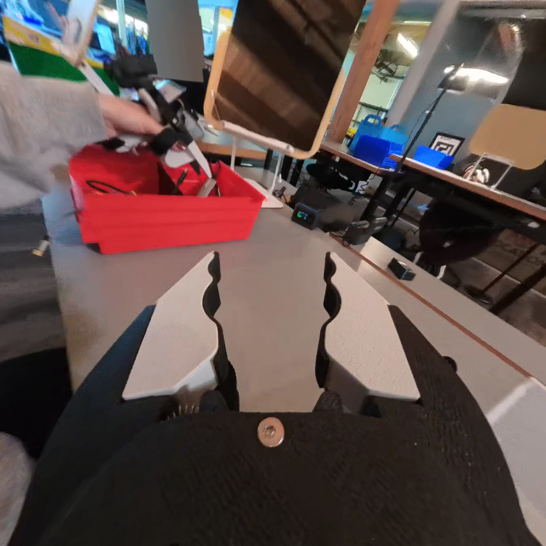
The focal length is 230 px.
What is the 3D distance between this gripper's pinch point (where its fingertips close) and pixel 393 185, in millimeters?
2136

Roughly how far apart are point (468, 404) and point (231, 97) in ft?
2.519

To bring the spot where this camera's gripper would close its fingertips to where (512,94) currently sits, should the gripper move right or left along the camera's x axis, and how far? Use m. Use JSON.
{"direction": "right", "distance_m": 1.183}

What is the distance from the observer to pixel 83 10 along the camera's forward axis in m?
0.525

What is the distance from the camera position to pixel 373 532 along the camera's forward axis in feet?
0.124

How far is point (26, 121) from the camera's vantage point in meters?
0.272

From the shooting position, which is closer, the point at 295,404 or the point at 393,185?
the point at 295,404

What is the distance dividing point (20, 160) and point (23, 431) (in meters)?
0.320

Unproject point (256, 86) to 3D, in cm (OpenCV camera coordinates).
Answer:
(-4.2, -48.5, 59.7)

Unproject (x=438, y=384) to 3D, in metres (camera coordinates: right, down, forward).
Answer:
(0.045, 0.031, 0.063)

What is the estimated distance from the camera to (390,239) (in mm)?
2202

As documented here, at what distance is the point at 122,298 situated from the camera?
0.300 metres

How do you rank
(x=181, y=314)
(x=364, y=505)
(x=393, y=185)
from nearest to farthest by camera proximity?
(x=364, y=505) < (x=181, y=314) < (x=393, y=185)

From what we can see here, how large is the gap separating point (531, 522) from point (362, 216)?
6.965 feet

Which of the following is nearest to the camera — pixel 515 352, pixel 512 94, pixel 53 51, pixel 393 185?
pixel 515 352

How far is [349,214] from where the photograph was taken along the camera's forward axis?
0.722m

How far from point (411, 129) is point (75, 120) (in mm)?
4292

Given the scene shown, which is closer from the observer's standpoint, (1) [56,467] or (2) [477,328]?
(1) [56,467]

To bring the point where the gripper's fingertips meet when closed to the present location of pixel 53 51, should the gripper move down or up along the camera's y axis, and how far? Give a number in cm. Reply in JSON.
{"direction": "up", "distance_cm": 73.6}

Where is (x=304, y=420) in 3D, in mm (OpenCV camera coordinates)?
(7, 33, 52)

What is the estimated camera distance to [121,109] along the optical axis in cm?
33.1

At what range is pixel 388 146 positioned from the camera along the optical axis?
5.511 ft

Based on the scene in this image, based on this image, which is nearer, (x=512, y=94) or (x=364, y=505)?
(x=364, y=505)

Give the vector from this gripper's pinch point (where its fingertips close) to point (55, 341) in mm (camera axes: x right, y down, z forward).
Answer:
(-839, 280, 731)

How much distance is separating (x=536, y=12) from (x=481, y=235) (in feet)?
9.282

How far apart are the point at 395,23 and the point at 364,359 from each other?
518.6cm

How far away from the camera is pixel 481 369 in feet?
1.272
